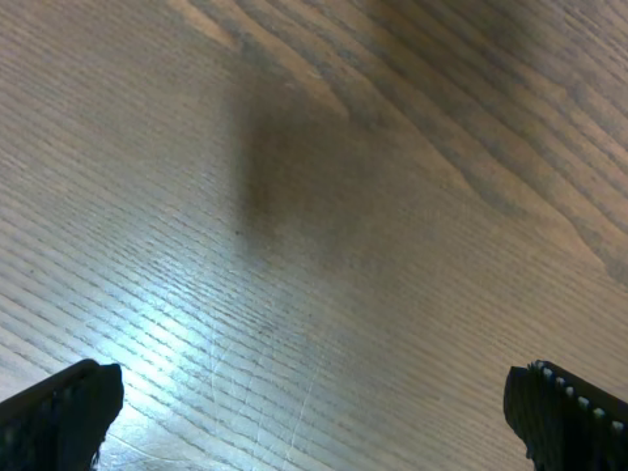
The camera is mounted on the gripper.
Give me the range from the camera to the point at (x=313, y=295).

21.1 cm

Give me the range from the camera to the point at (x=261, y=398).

21.2 cm

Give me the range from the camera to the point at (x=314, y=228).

20.8 cm

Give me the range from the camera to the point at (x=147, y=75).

19.5 cm

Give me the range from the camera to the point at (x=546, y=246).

22.0 cm

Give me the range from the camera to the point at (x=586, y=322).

22.6 cm

